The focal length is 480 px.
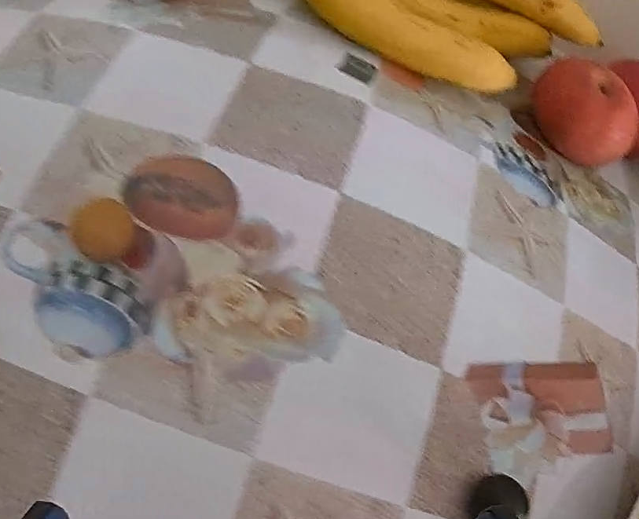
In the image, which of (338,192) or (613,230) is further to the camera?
(613,230)

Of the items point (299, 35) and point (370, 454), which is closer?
point (370, 454)

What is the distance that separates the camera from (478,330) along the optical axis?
8.59 inches

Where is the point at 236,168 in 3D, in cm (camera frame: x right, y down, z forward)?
(-3.7, -4.3, 21.8)

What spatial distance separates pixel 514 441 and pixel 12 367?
22.1 centimetres

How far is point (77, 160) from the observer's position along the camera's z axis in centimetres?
20.1

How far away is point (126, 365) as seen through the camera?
170mm

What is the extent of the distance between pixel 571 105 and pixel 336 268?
190 mm

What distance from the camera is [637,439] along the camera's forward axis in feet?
0.736

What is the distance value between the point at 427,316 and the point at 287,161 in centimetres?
9.6

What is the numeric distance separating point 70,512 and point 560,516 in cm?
22.3

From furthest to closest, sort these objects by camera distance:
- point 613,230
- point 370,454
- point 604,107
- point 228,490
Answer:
point 613,230 > point 604,107 > point 370,454 > point 228,490

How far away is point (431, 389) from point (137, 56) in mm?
223

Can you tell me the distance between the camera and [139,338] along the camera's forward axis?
0.176 meters

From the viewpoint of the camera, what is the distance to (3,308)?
0.165 metres

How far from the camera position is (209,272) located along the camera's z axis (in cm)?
19.5

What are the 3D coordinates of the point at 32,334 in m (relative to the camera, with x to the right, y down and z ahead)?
(-0.112, 0.025, 0.164)

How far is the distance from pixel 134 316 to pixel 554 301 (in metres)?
0.209

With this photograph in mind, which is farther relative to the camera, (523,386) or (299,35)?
(299,35)

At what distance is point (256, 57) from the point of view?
0.251m

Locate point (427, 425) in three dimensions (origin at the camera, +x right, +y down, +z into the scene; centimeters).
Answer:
(4.7, 6.9, 19.2)

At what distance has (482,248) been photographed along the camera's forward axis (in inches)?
9.37

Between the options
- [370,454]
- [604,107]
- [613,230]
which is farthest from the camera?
[613,230]
